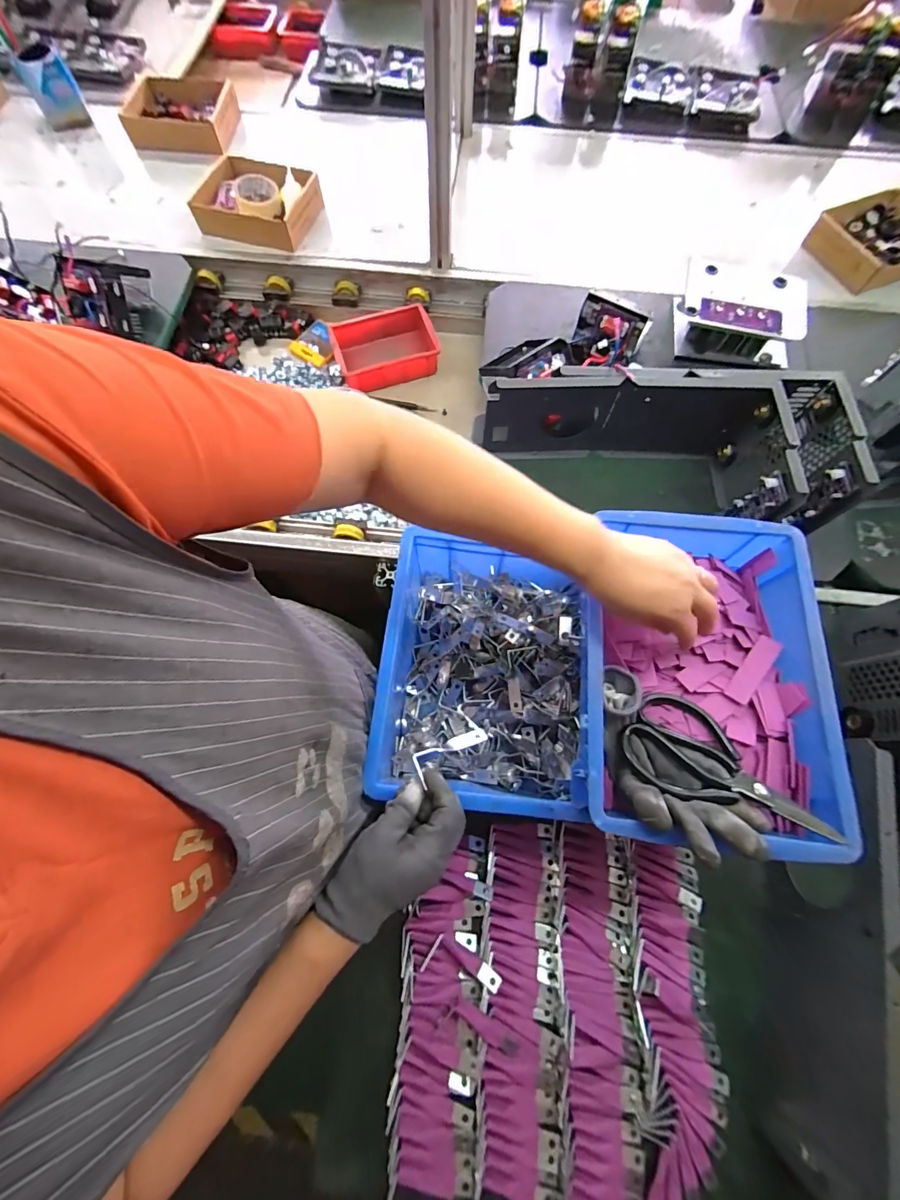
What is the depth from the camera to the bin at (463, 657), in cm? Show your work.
Opposite edges: (476, 544), (476, 812)
Physical span across the view ~ 33.0 cm
Span in pixels = 812 - 544 = 268 px
Focal length ~ 430 px
Distance = focal length * physical span / span in pixels = 430 * 33.0 / 268 = 52.9 cm
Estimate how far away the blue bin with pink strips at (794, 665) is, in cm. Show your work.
Opposite edges: (770, 522), (770, 858)
Physical span across the view ~ 30.8 cm
Span in pixels = 858 - 522 = 336 px
Distance = focal length * physical span / span in pixels = 430 * 30.8 / 336 = 39.4 cm
